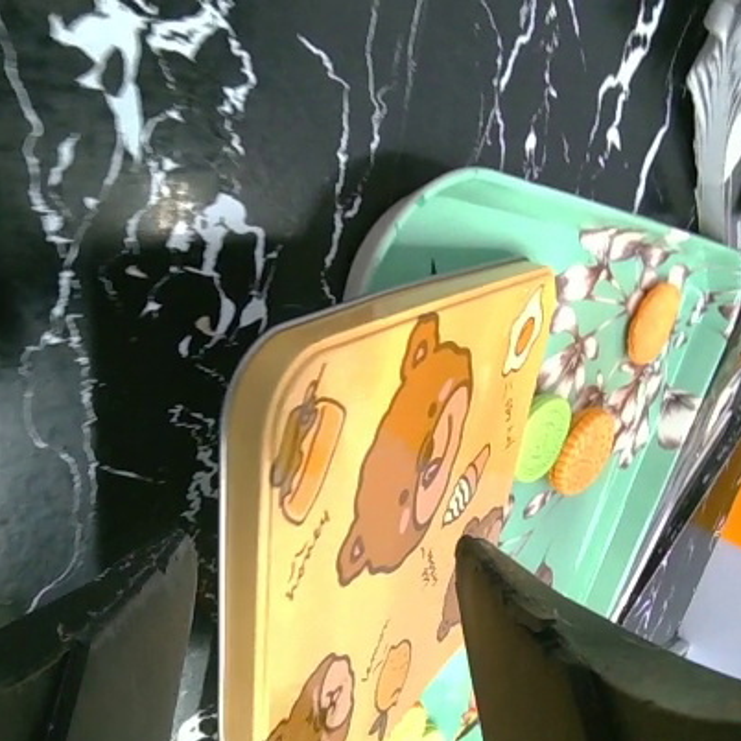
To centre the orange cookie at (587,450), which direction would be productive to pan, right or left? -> right
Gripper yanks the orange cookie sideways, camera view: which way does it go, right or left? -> left
